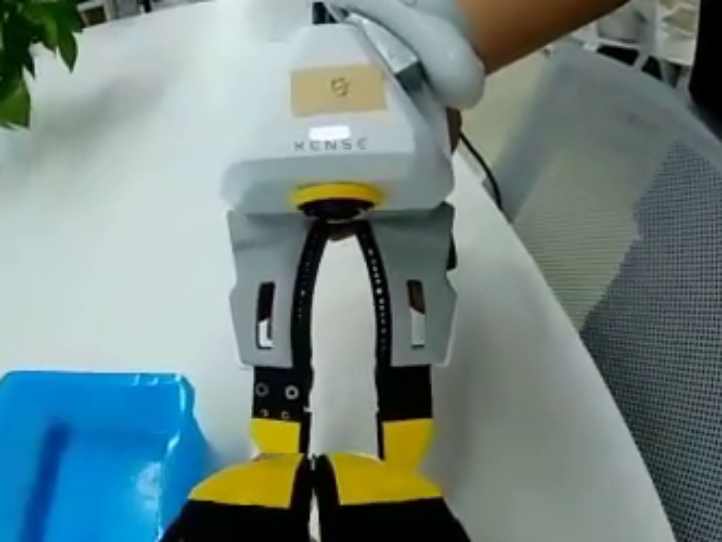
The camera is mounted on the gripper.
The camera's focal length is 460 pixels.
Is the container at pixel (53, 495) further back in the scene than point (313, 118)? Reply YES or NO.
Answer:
YES
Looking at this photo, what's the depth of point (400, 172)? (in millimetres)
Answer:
It's about 118 mm away.
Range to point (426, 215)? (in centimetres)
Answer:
It's 18 cm away.
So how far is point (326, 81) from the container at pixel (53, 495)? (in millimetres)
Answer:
Around 259 mm.
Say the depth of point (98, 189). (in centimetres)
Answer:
44 cm from the camera.
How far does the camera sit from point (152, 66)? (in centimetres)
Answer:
It's 81 cm away.
